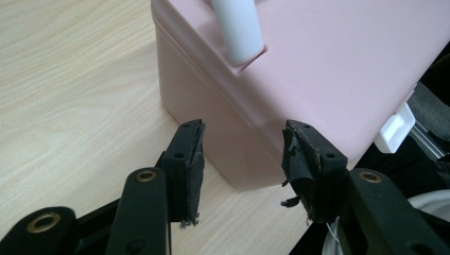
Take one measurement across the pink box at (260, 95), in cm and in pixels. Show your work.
True size: about 19.3 cm
Opposite edges: (161, 95), (410, 95)
Size in pixels = 410 - 161 = 249 px
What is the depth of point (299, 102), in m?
0.106
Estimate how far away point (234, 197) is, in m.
0.239
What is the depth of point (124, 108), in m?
0.244
